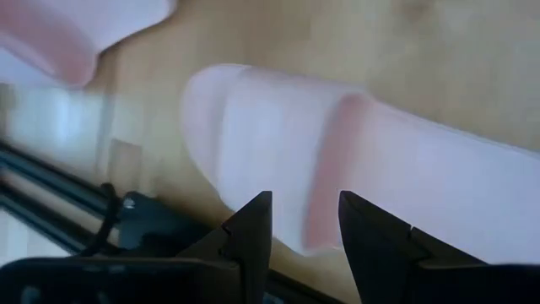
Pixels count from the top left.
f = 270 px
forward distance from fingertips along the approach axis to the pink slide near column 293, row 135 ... 6.3 centimetres.
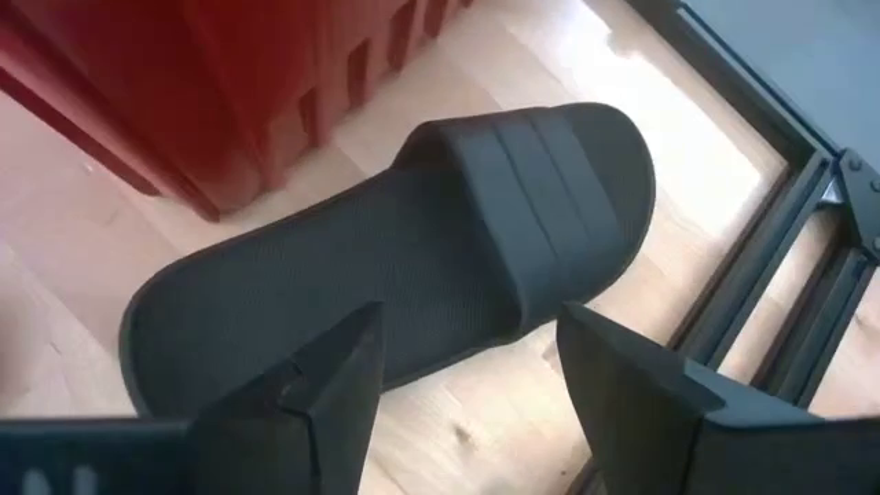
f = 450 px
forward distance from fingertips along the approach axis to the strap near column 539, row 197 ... 10.3 centimetres.
